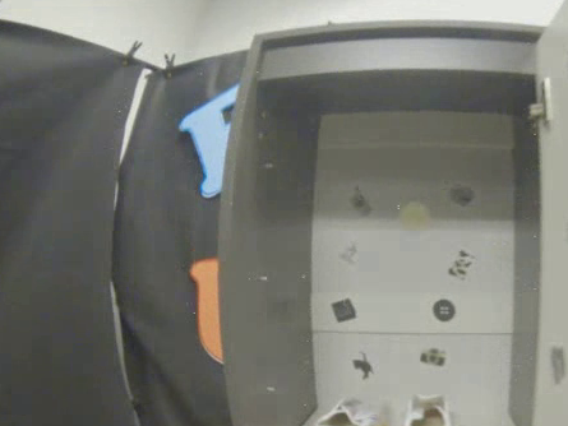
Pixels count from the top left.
(1) Calculate the distance from the cabinet near (268, 244) to the spot at (301, 130).
Solution: 21.0 cm.
(2) farther from camera: the spot at (195, 65) than the cabinet near (268, 244)? (Y/N)
Solution: Y.
(3) distance camera the spot at (419, 420)
Solution: 46.9 cm.
(4) Quick one: depth of the spot at (511, 352)?
Solution: 50.5 cm.
(5) What is the distance between the camera and the spot at (133, 154)?
Solution: 118.0 cm.
